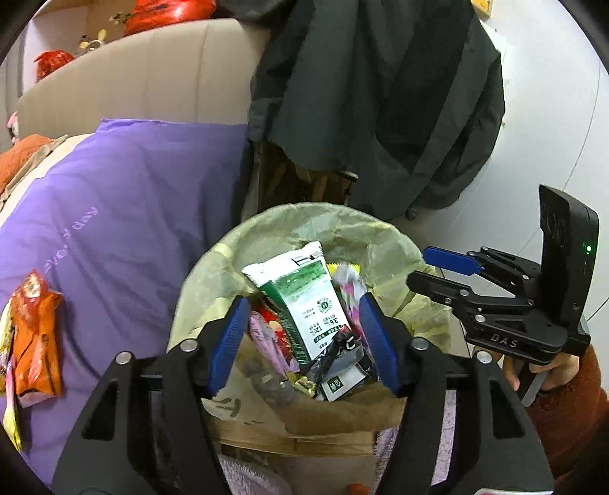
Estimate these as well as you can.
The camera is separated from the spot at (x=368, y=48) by 33.6 centimeters.
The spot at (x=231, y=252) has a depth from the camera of 18.2 centimeters.
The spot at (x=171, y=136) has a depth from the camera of 46.6 centimeters.
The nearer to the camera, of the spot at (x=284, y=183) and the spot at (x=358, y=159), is the spot at (x=358, y=159).
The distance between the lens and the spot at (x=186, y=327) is 15.5 centimeters.
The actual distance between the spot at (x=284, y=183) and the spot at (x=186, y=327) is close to 112.8 centimeters.
